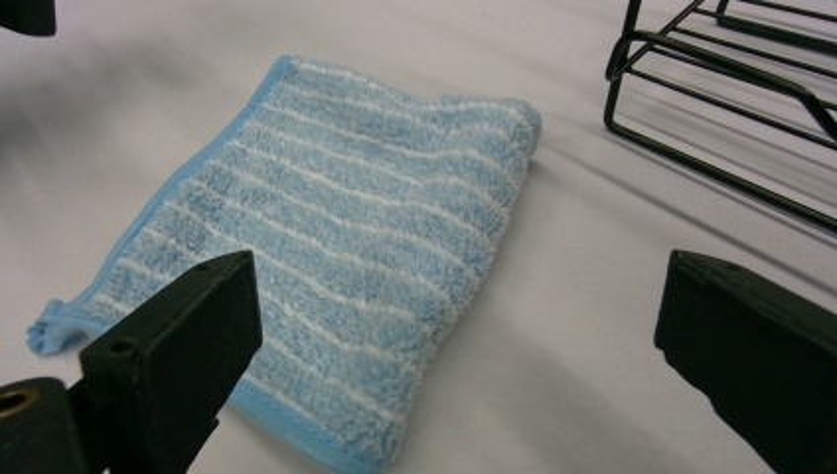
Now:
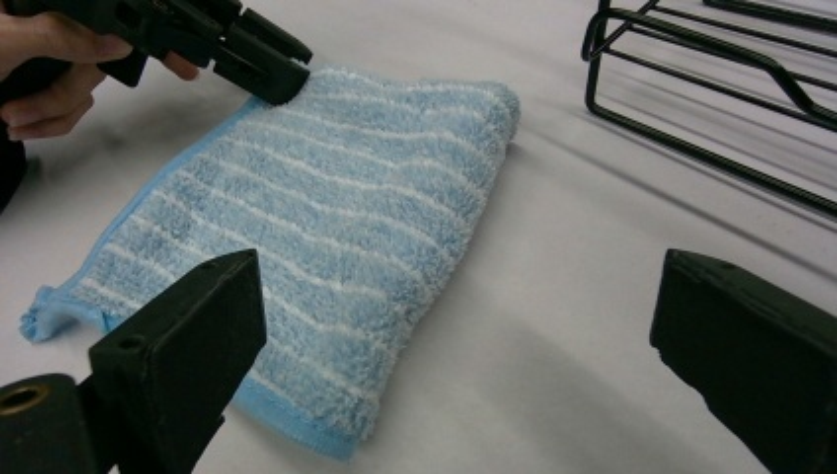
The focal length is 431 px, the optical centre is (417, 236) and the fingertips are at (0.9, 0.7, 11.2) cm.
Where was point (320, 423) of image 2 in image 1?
[352, 448]
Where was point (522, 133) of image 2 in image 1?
[541, 149]
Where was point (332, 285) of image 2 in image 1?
[357, 303]
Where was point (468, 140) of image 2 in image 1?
[493, 158]
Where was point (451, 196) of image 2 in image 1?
[476, 215]
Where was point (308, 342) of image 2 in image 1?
[333, 362]
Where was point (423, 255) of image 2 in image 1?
[450, 275]
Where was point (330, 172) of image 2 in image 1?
[350, 186]
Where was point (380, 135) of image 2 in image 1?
[403, 152]
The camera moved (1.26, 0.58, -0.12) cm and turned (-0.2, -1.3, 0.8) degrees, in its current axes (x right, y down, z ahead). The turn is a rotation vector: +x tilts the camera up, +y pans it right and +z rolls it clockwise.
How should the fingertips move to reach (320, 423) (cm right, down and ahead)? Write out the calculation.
Same point in image 1: (352, 448)
Lens distortion: small
Without the rotation = (352, 448) rotated by (0.2, 1.3, -0.8) degrees = (365, 446)
Shift in x = 365 - 320 = 45 px
Pixels from centre = 365 - 417 = -52 px
Depth = (focal length * move right - pixels from centre * move ahead) / shift = (431 * 1.26 - (-52) * (-0.12)) / 45 = (543.06 - 6.24) / 45 = 536.82 / 45 = 11.9 cm
Right of the camera = (x - centre x) * depth / focal length = (320 - 417) * 11.9 / 431 = -2.7 cm
Down from the camera = (y - centre y) * depth / focal length = (423 - 236) * 11.9 / 431 = 5.2 cm
Offset = (right, down, depth) - fingertips = (-2.7, 5.2, 11.9) - (0.9, 0.7, 11.2) = (-3.6, 4.5, 0.7) cm
If I closed now, would that point be between the fingertips? no
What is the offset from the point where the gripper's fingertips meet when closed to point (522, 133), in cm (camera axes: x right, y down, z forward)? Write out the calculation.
Same point in image 1: (541, 149)
Lens distortion: small
Without the rotation = (541, 149) rotated by (0.2, 1.3, -0.8) degrees = (551, 145)
Shift in x = 551 - 522 = 29 px
Pixels from centre = 551 - 417 = 134 px
Depth = (focal length * move right - pixels from centre * move ahead) / shift = (431 * 1.26 - 134 * (-0.12)) / 29 = (543.06 - (-16.08)) / 29 = 559.14 / 29 = 19.3 cm
Right of the camera = (x - centre x) * depth / focal length = (522 - 417) * 19.3 / 431 = 4.7 cm
Down from the camera = (y - centre y) * depth / focal length = (133 - 236) * 19.3 / 431 = -4.6 cm
Offset = (right, down, depth) - fingertips = (4.7, -4.6, 19.3) - (0.9, 0.7, 11.2) = (3.8, -5.3, 8.1) cm
If I closed now, would that point be between the fingertips? no
